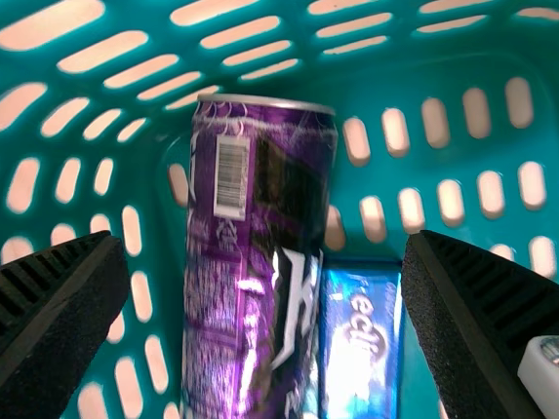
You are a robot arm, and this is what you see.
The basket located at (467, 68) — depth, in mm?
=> Around 160 mm.
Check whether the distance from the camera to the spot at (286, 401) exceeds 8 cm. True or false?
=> true
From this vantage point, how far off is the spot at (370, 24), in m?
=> Somewhere near 0.125 m.
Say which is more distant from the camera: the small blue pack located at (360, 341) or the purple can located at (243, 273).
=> The small blue pack is further.
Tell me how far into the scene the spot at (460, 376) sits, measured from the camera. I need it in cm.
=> Roughly 7.5 cm from the viewpoint.
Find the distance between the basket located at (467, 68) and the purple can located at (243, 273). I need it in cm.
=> About 12.8 cm apart.
